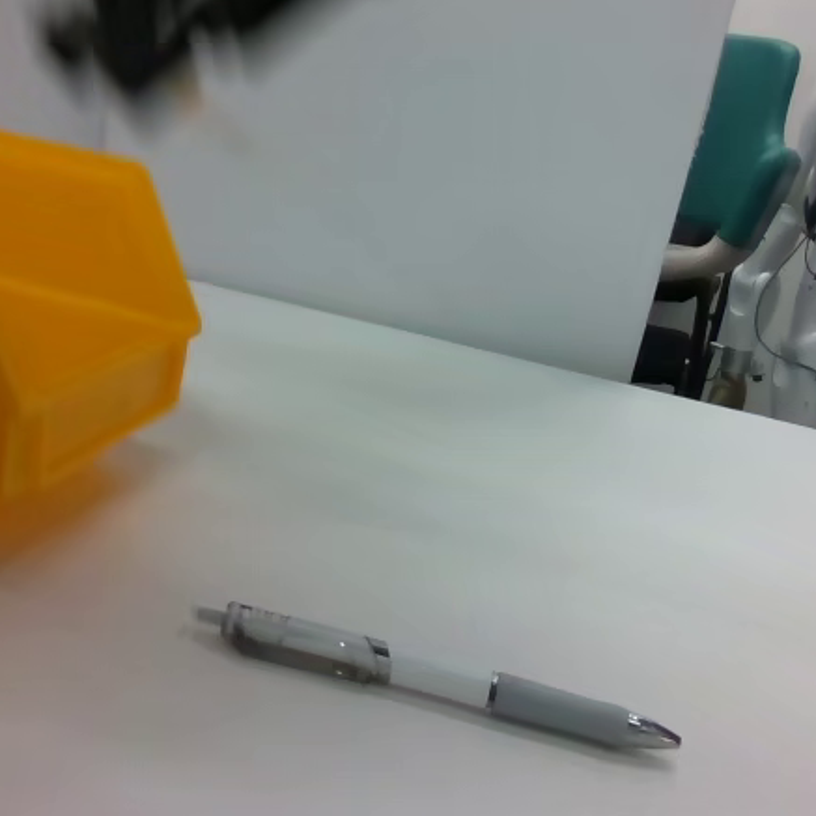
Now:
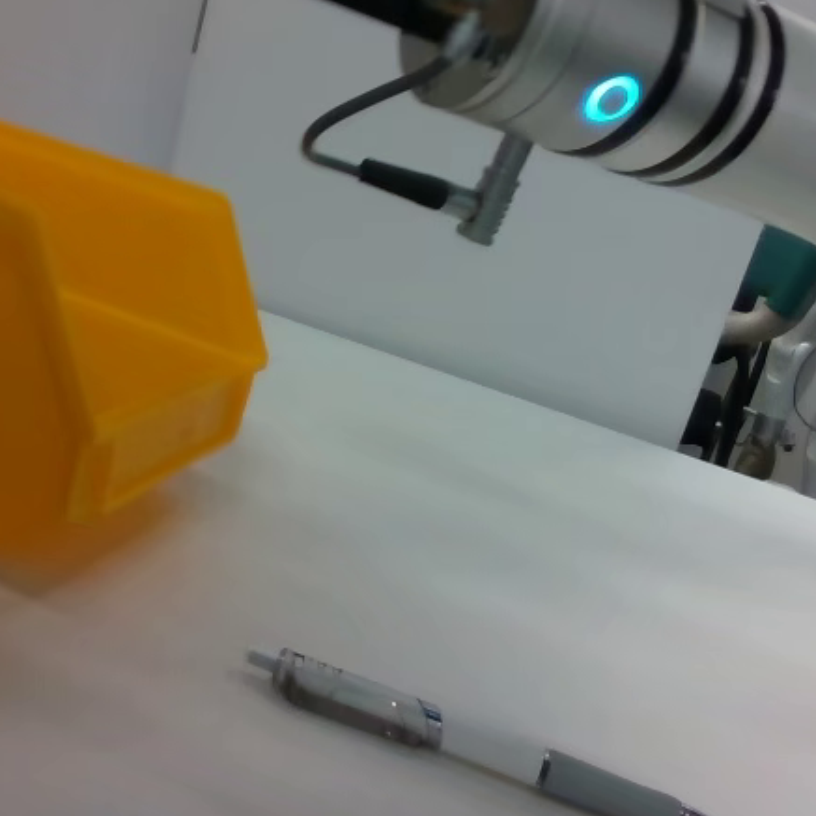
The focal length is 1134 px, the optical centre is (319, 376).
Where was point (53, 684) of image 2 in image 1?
[0, 657]
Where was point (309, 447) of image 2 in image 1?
[258, 411]
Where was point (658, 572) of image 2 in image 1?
[609, 499]
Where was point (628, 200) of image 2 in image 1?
[559, 140]
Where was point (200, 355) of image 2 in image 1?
[133, 326]
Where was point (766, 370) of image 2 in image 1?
[729, 304]
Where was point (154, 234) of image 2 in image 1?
[74, 209]
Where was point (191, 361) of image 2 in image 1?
[124, 333]
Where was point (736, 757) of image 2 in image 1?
[687, 665]
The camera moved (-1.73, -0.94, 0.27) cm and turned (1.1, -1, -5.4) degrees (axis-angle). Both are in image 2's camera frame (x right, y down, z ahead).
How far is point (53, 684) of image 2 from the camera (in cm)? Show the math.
Same point in image 1: (0, 657)
Lens distortion: small
Without the rotation = (0, 657) rotated by (-1.1, 1, 5.4) degrees = (-6, 648)
Parallax in x = -6 − 53 = -59 px
Pixels from centre = -6 − 319 = -325 px
Depth = (focal length × move right − pixels from centre × move ahead) ÷ parallax = (1134 × (-1.73) − (-325) × 0.27) ÷ (-59) = (-1961.82 − (-87.75)) ÷ (-59) = -1874.07 ÷ (-59) = 31.8 cm
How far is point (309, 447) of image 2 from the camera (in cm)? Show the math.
Same point in image 1: (258, 411)
Lens distortion: small
Without the rotation = (258, 411) rotated by (-1.1, 1, 5.4) degrees = (274, 428)
Parallax in x = 274 − 309 = -35 px
Pixels from centre = 274 − 319 = -45 px
Depth = (focal length × move right − pixels from centre × move ahead) ÷ parallax = (1134 × (-1.73) − (-45) × 0.27) ÷ (-35) = (-1961.82 − (-12.15)) ÷ (-35) = -1949.67 ÷ (-35) = 55.7 cm
